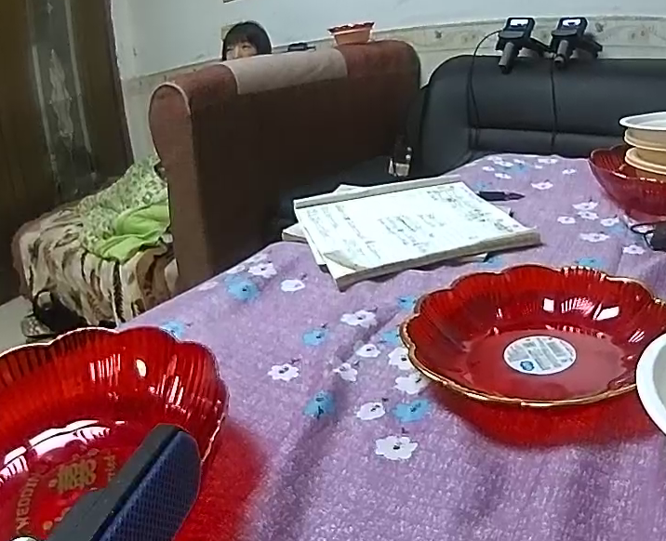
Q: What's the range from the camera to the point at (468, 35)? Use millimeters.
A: 1745mm
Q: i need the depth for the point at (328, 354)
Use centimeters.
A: 34cm
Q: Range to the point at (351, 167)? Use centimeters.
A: 167cm
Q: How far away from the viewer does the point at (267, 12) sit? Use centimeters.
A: 227cm
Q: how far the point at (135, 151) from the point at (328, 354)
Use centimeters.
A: 318cm
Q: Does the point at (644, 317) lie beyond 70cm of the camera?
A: Nope
